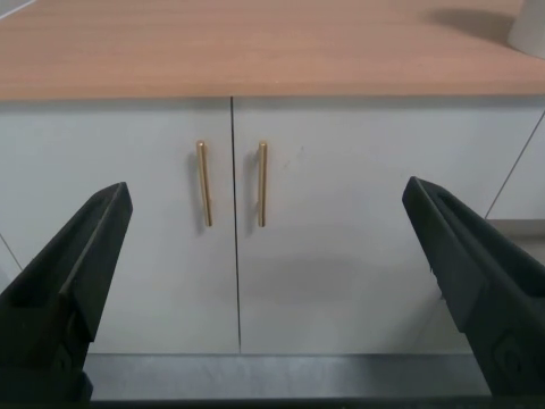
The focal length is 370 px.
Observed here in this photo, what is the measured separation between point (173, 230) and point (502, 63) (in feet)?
1.65

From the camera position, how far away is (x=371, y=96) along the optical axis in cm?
42.7

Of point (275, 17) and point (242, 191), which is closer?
point (242, 191)

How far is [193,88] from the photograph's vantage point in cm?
40.8

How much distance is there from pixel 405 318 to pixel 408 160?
1.380ft

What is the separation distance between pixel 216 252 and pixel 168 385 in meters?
0.50

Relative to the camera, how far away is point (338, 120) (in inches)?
18.13

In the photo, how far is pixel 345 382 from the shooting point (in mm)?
939

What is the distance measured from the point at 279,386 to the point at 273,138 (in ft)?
2.30

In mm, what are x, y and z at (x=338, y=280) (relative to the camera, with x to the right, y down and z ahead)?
(120, 138, 689)

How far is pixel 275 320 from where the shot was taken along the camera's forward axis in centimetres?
76.7

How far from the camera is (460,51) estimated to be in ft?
1.74

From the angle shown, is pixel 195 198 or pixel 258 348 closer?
pixel 195 198

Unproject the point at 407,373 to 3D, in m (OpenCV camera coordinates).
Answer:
(0.340, 0.430, 0.964)

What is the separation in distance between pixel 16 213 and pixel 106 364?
57.2 cm

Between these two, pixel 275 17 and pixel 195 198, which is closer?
pixel 195 198

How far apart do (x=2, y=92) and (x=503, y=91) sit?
56.5 cm

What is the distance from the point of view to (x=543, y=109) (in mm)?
478

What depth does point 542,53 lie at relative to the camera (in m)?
0.52

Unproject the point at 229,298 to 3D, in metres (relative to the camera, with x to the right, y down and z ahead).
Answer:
(-0.082, 0.178, 0.696)

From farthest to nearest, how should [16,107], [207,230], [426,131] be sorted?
[207,230] → [426,131] → [16,107]

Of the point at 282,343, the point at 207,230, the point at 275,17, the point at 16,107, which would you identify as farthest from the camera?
the point at 282,343

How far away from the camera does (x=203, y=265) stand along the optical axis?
24.69 inches
